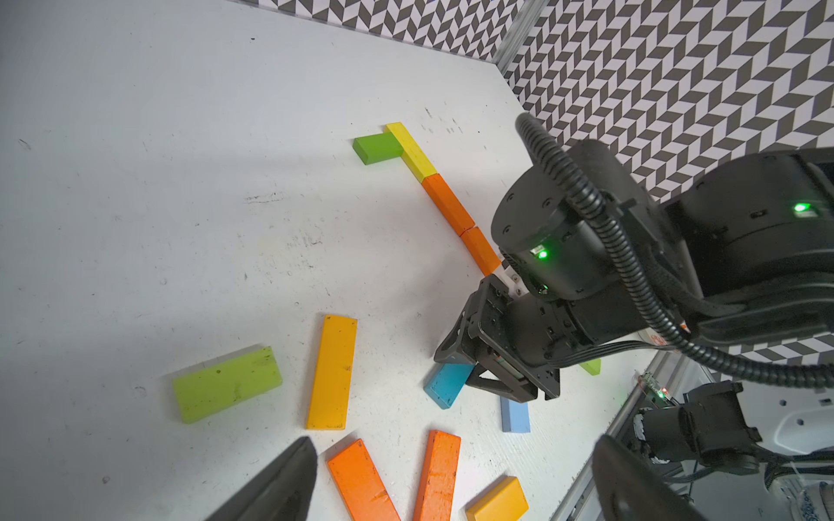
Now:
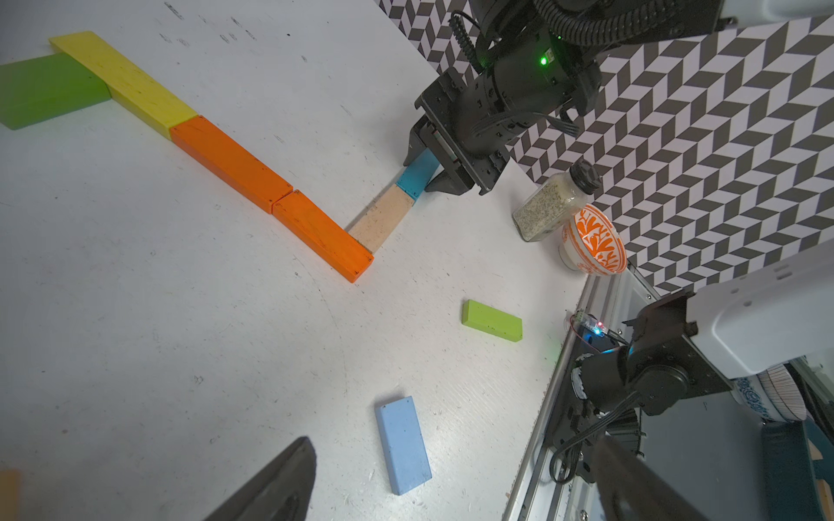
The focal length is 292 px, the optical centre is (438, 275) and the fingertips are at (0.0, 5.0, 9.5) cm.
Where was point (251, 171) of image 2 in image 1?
[457, 209]
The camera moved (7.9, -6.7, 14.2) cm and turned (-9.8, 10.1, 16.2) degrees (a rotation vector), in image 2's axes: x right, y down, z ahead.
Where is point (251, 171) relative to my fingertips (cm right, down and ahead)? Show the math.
Same point in image 1: (457, 209)
Lens distortion: small
With the camera's turn undone = (457, 209) rotated by (9.8, -10.1, -16.2) degrees = (378, 158)
Disparity in x = 378 - 251 = 127 px
Pixels from centre = 378 - 438 = -60 px
Depth = (focal length * move right - pixels from centre * move ahead) / disparity = (292 * 7.9 - (-60) * 14.2) / 127 = (2306.8 - (-852)) / 127 = 3158.8 / 127 = 24.9 cm
Right of the camera ~ -16.1 cm
Down from the camera ~ -8.4 cm
Offset = (right, down, depth) - fingertips = (-16.1, -8.4, 24.9) - (0.0, 5.0, 9.5) = (-16.1, -13.4, 15.4) cm
Between the fingers? no
